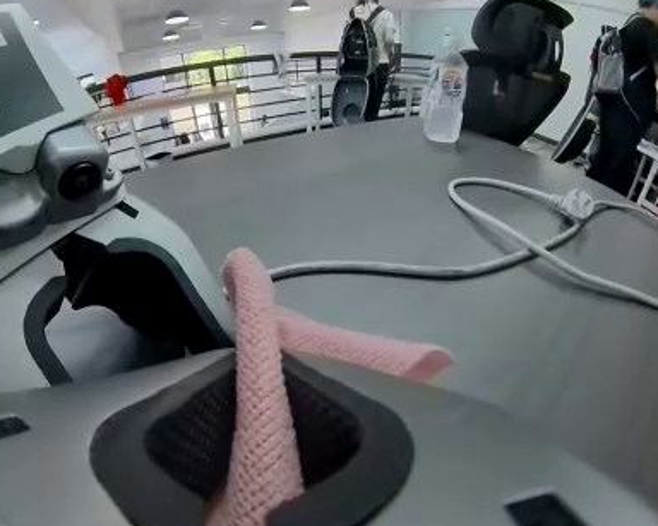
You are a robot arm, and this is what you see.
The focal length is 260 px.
Quick one: the point at x=458, y=213 nearer the lens than the pink cloth at x=263, y=348?
No.
Is the point at x=290, y=192 located more distant from the camera compared to the point at x=155, y=100?
No.
How far is the point at x=55, y=165 from where the picture was taken? Roughly is fine.
5 centimetres.
What's the range from the camera to the point at x=77, y=324? Roughly is fine.
14 centimetres.
What's the distance to the point at x=43, y=340 from the camera position? Roughly is fine.
5 centimetres.
